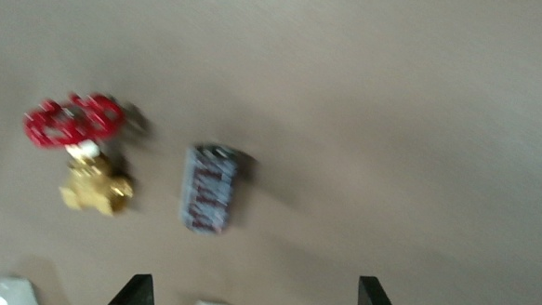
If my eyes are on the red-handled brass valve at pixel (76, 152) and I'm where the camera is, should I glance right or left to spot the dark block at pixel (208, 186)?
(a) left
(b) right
b
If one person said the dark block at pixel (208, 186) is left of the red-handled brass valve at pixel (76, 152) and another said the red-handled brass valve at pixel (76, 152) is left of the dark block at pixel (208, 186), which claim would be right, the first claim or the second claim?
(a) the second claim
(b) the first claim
a
